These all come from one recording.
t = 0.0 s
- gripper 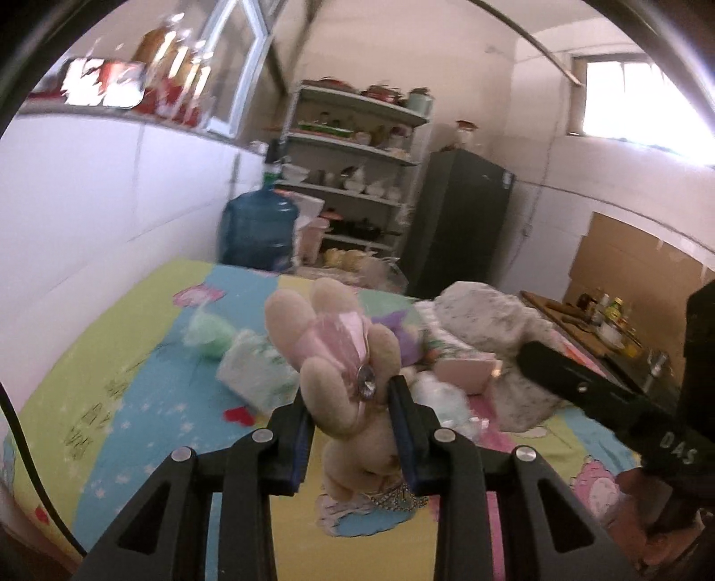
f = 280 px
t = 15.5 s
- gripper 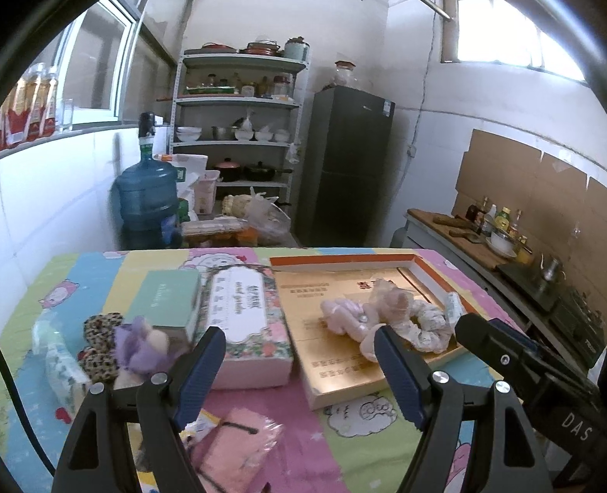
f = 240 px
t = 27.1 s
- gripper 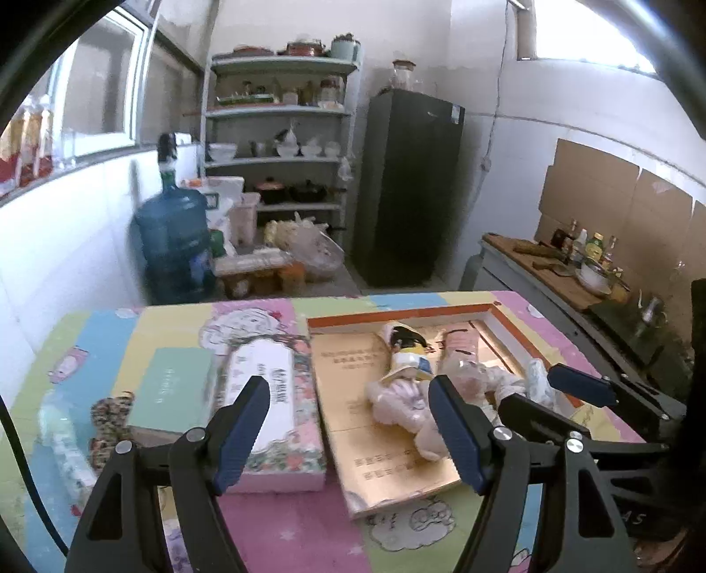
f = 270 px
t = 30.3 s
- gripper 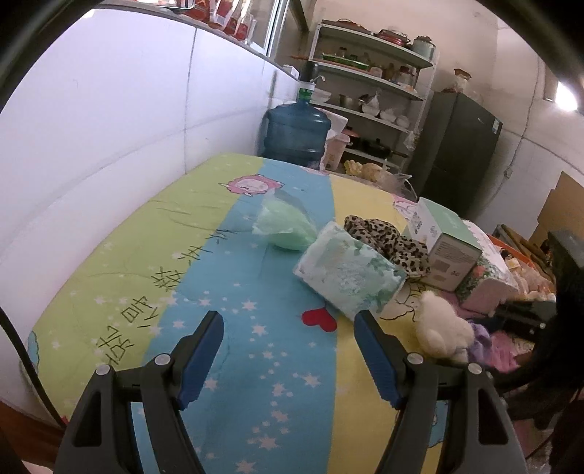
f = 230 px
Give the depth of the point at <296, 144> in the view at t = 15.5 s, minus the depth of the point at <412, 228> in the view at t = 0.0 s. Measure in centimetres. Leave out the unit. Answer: -44
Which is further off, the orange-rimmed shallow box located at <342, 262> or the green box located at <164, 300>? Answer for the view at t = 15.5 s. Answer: orange-rimmed shallow box
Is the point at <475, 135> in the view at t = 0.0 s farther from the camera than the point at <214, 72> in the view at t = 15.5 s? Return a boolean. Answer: True
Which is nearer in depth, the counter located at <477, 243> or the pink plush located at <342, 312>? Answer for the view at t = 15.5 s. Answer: pink plush
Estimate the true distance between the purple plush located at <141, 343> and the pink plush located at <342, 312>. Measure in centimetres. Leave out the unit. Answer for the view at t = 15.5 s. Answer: 21
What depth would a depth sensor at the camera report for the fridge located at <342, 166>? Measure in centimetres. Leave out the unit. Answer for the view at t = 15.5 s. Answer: 182
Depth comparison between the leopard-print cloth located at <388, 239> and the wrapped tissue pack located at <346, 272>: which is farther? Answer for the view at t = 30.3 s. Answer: leopard-print cloth
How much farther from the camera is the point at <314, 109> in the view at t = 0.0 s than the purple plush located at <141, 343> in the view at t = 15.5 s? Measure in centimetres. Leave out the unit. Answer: 159
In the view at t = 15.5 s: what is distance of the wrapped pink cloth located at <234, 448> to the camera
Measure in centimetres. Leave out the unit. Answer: 13
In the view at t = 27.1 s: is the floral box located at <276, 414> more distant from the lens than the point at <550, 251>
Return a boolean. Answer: False
